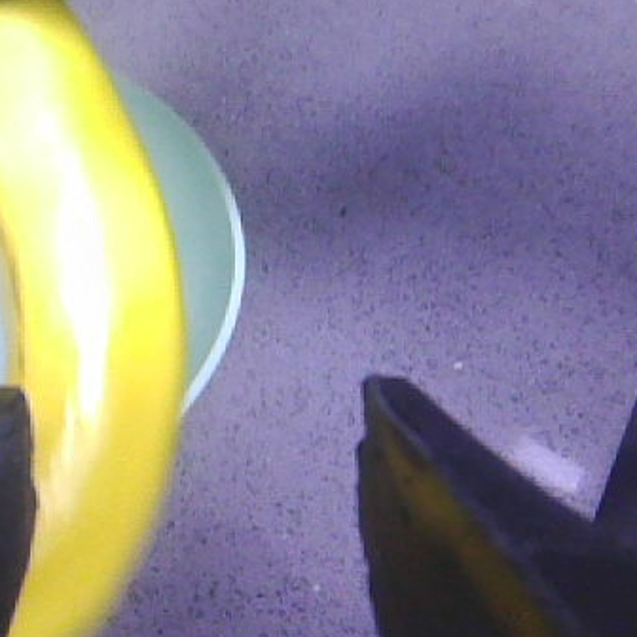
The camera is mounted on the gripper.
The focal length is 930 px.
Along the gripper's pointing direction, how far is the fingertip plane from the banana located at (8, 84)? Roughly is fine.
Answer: Depth-wise, along the approach, the banana located at (8, 84) lies in front of the fingers by 6cm.
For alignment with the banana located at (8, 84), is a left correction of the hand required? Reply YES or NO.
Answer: YES.
